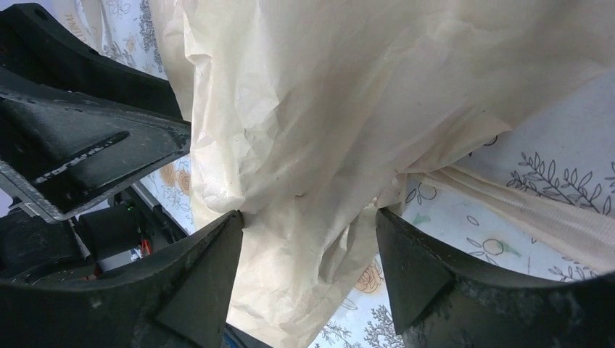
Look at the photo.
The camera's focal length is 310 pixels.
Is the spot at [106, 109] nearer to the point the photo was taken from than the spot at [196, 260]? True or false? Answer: False
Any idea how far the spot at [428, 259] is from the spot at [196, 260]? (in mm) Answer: 65 millimetres
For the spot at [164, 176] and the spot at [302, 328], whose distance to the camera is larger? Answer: The spot at [164, 176]
